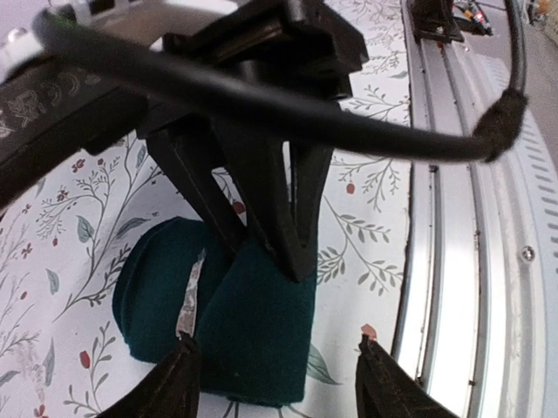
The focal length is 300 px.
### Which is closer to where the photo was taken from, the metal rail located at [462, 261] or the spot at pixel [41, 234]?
the metal rail located at [462, 261]

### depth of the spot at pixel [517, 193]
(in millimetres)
157 mm

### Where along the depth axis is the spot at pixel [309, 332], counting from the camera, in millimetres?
120 mm

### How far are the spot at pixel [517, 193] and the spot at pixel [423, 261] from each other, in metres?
0.095 m

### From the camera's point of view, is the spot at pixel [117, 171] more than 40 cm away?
no

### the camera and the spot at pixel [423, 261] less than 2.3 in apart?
no

